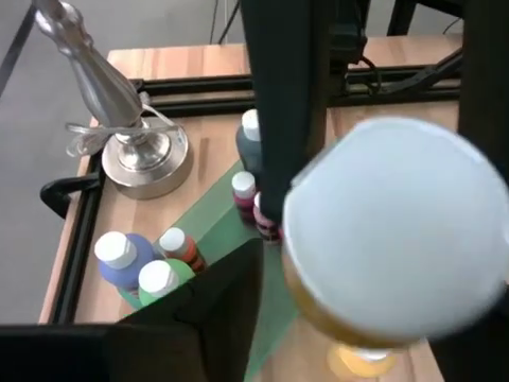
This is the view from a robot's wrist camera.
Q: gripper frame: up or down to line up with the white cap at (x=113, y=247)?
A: Down.
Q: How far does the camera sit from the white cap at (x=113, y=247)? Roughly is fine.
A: Approximately 292 millimetres.
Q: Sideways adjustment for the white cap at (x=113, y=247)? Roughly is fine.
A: Left: 173 millimetres.
